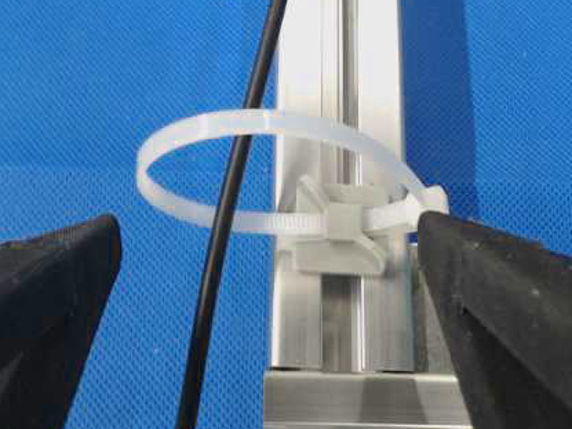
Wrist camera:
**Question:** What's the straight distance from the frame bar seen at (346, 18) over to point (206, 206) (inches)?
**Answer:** 2.6 inches

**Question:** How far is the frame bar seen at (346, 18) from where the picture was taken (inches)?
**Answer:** 8.4 inches

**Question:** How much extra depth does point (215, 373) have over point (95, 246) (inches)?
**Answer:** 2.5 inches

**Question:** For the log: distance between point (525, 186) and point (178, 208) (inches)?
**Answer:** 3.8 inches

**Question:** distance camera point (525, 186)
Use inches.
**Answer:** 8.8 inches

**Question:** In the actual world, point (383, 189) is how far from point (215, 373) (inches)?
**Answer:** 2.3 inches

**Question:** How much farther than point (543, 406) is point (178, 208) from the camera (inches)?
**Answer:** 1.9 inches

